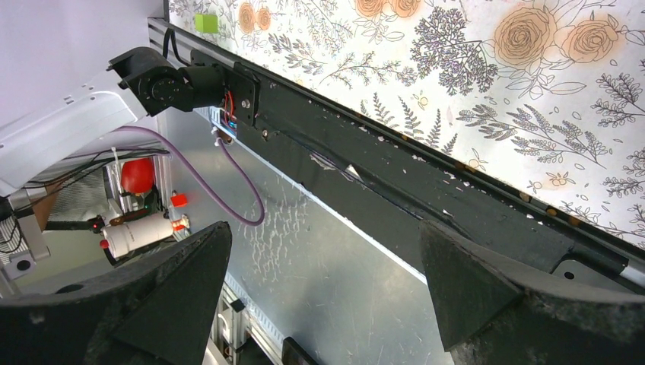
### Compared with the jaws, is the floral cloth at column 500, row 79 on the left or the right? Tell me briefly.
Should be right.

### How far forward, along the gripper's axis, is the floral cloth at column 500, row 79 from the tips of the jaws? Tell me briefly.
14.8 centimetres forward.

